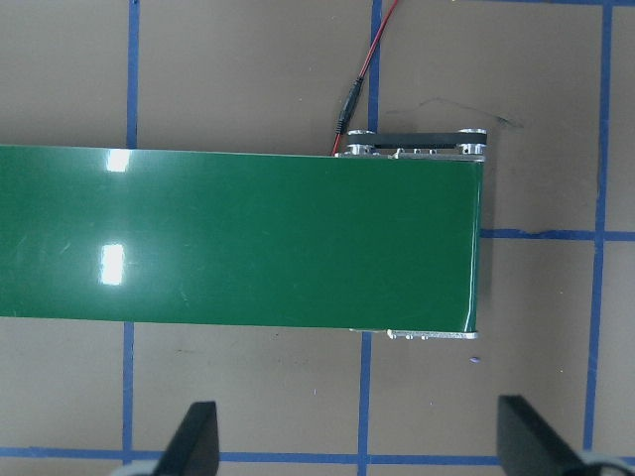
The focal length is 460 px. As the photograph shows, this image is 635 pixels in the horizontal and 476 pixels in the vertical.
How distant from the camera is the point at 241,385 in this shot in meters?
0.475

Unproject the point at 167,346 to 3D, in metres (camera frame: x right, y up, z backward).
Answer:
(-0.159, -0.113, -0.472)

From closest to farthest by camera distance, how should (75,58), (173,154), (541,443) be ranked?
1. (541,443)
2. (173,154)
3. (75,58)

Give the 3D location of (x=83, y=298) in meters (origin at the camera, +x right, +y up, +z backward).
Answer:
(-0.209, -0.054, -0.403)

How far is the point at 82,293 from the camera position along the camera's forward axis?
0.403m

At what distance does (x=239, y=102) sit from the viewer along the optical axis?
0.462 metres

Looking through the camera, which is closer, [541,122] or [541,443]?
[541,443]

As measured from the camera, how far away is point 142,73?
0.459m

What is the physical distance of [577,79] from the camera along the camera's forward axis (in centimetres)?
46.7

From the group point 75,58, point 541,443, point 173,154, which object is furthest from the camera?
point 75,58

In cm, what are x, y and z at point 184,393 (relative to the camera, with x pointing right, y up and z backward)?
(-14.2, -16.1, -47.5)

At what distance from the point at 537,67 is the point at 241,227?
0.339 metres

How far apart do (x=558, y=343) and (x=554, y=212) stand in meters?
0.137

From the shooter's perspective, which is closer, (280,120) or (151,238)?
(151,238)

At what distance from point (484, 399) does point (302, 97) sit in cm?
36.5

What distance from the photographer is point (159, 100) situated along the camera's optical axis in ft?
1.511

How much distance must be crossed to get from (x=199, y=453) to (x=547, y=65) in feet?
1.608

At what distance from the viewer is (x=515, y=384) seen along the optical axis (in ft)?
1.575

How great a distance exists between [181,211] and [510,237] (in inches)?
12.86

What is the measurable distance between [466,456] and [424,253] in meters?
0.239

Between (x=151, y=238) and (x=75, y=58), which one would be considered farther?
(x=75, y=58)

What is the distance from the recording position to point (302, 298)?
0.405m

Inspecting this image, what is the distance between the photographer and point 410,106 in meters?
0.465
